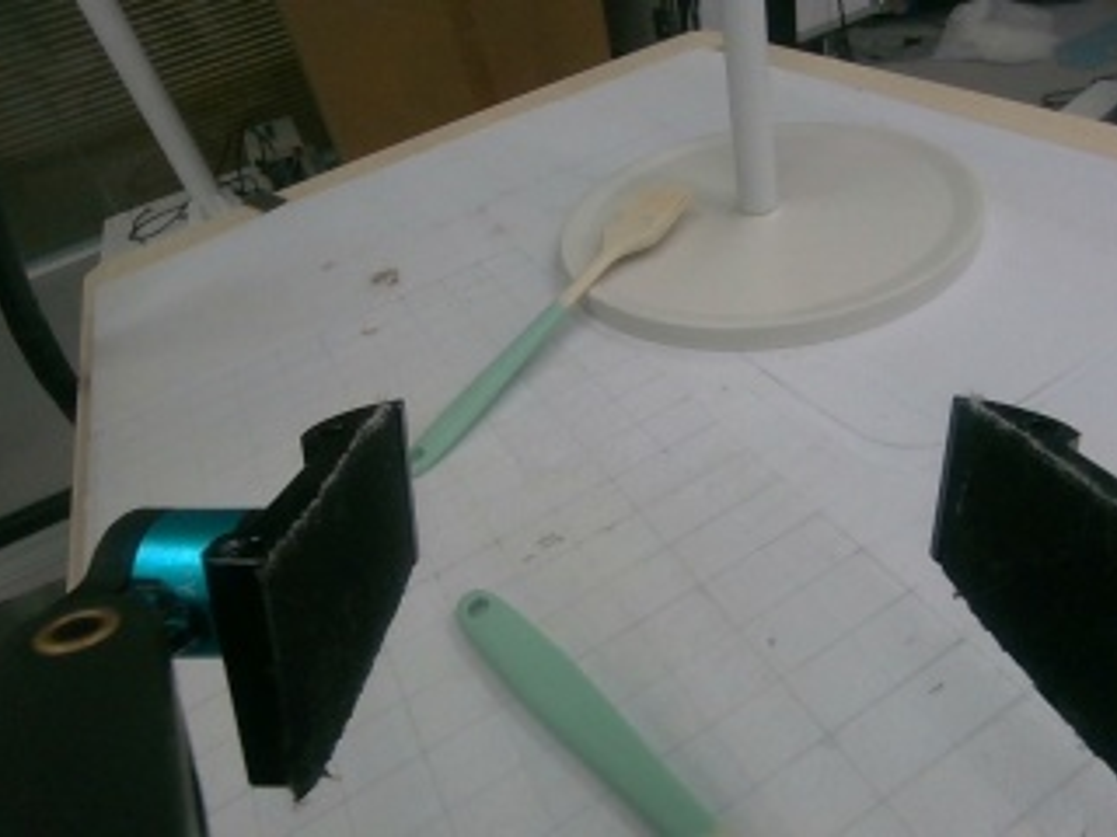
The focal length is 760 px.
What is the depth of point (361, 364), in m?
0.37
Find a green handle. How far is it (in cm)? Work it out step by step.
Location: (528, 660)
Edges: (563, 741), (605, 699)
Apparent span = √((605 − 563)² + (741 − 699)²) = 59 px
True span ≈ 1.6 cm
Distance = focal length × true span ÷ apparent span = 760 × 1.6 ÷ 59 = 20.6 cm
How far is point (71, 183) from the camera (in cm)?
229.6
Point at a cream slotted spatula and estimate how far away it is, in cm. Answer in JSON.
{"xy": [640, 224], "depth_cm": 37.3}
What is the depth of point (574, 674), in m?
0.22
